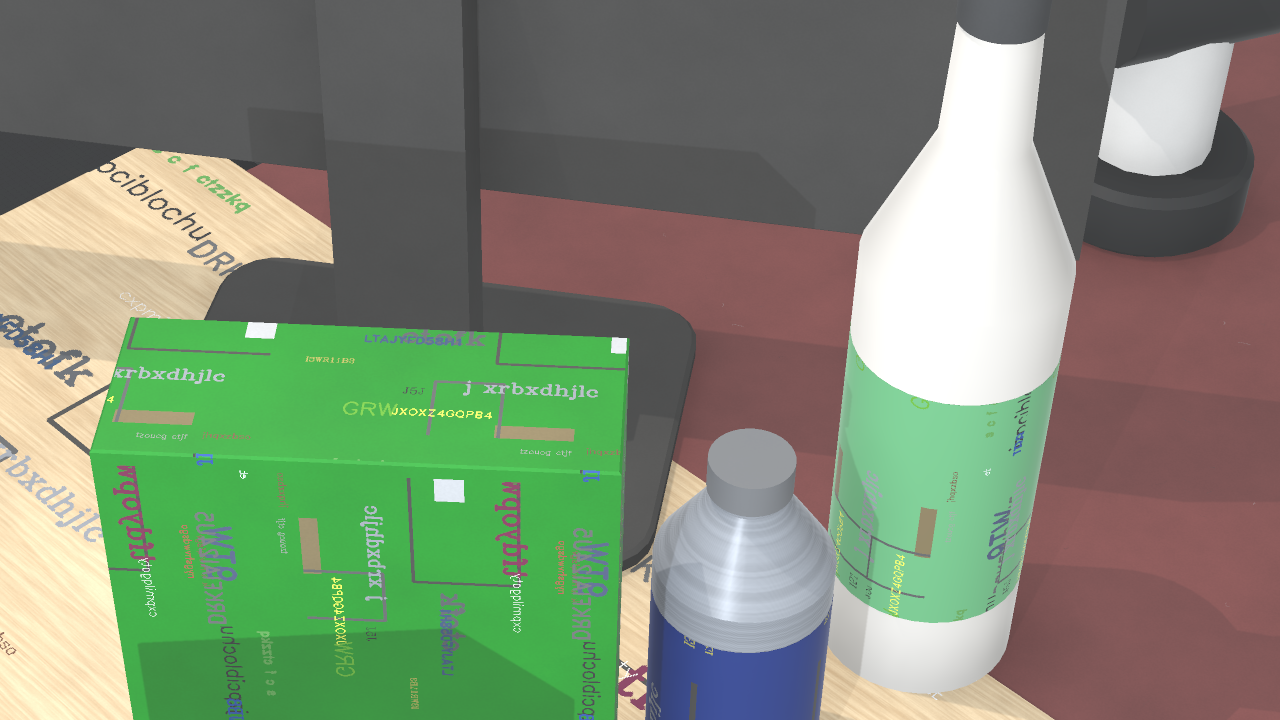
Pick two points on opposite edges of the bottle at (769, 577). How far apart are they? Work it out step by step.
Real size ≈ 6.3 cm
Opposite edges: (652, 572), (834, 580)
Apparent size = sqrt((834 - 652)^2 + (580 - 572)^2) = 182 px
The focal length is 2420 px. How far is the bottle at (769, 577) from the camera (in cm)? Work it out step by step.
Distance = focal length * real size / apparent size = 2420 * 6.3 / 182 = 83.8 cm
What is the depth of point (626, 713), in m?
0.930
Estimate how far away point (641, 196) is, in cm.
95.5
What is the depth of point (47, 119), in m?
0.978
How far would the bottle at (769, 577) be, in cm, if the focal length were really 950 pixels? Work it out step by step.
Distance = focal length * real size / apparent size = 950 * 6.3 / 182 = 32.9 cm
